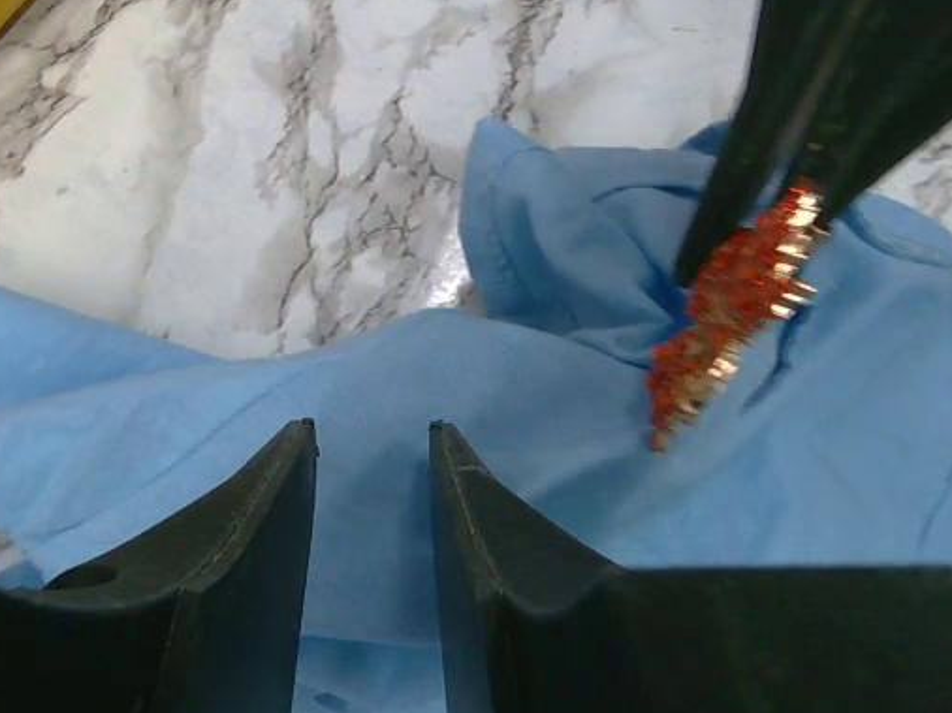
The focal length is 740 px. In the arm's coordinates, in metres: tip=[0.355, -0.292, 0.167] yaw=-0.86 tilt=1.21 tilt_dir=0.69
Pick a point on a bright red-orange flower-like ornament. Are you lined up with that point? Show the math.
Bright red-orange flower-like ornament: pixel (745, 286)
Spot straight below the gripper: (369, 455)
Error right in the picture ~ 0.057 m
Error up in the picture ~ 0.014 m
Picture right, in the arm's axes = (cos(yaw), sin(yaw)) = (cos(-0.86), sin(-0.86)) = (0.652, -0.758)
Picture up, in the arm's axes = (-sin(yaw), cos(yaw)) = (0.758, 0.652)
Move = error right * picture right + error up * picture up = 0.057 * (0.652, -0.758) + 0.014 * (0.758, 0.652) = (0.048, -0.034) m
New position = tip + move = (0.355, -0.292) + (0.048, -0.034) = (0.403, -0.326) m
Length of the move = sqrt(0.048**2 + (-0.034)**2) = 0.059 m
Lined up (within 0.02 m)? 0.059 >= 0.02, so no
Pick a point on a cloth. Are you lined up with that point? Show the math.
Cloth: pixel (44, 422)
Spot straight below the gripper: (369, 455)
Error right in the picture ~ -0.079 m
Error up in the picture ~ 0.010 m
Picture right, in the arm's axes = (cos(yaw), sin(yaw)) = (cos(-0.86), sin(-0.86)) = (0.652, -0.758)
Picture up, in the arm's axes = (-sin(yaw), cos(yaw)) = (0.758, 0.652)
Move = error right * picture right + error up * picture up = -0.079 * (0.652, -0.758) + 0.010 * (0.758, 0.652) = (-0.044, 0.066) m
New position = tip + move = (0.355, -0.292) + (-0.044, 0.066) = (0.311, -0.226) m
Length of the move = sqrt((-0.044)**2 + 0.066**2) = 0.079 m
Lined up (within 0.02 m)? 0.079 >= 0.02, so no
